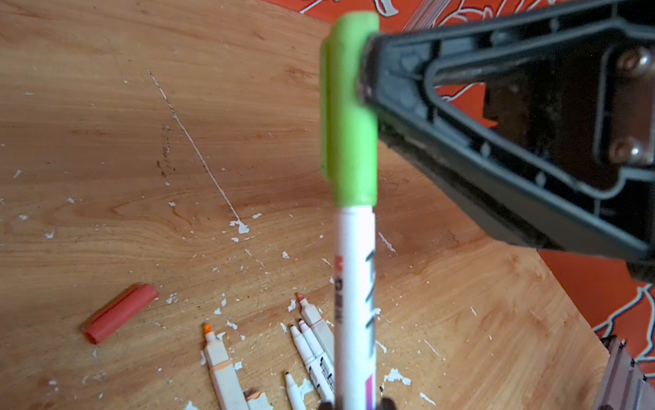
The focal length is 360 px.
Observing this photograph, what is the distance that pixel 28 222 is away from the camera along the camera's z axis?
0.236 metres

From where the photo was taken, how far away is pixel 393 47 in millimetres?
82

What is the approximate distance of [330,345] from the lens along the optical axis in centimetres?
29.0

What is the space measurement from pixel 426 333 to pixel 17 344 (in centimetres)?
32.2

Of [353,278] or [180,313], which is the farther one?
[180,313]

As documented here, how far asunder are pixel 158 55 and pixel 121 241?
209mm

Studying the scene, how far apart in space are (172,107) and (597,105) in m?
0.346

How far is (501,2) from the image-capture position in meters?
0.718

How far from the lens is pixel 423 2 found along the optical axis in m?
0.798

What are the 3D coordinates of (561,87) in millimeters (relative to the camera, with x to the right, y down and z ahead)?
(67, -31, 100)

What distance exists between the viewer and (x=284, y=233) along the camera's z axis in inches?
13.41

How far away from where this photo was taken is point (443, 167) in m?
0.099

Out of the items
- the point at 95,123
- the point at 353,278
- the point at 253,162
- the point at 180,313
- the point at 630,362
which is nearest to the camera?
the point at 353,278

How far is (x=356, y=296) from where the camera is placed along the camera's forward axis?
0.270 feet

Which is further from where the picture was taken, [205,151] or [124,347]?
[205,151]

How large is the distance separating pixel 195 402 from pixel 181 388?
0.039ft

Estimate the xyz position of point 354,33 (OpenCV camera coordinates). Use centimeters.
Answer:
(0.7, -3.7, 8.5)

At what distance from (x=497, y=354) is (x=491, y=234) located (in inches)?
14.29

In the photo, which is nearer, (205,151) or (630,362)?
(205,151)

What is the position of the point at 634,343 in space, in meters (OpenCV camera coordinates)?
(0.560, 0.236, 0.614)

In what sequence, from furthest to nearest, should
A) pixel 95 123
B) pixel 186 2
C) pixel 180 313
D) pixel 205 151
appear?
pixel 186 2 → pixel 205 151 → pixel 95 123 → pixel 180 313

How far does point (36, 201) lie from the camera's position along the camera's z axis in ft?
0.804
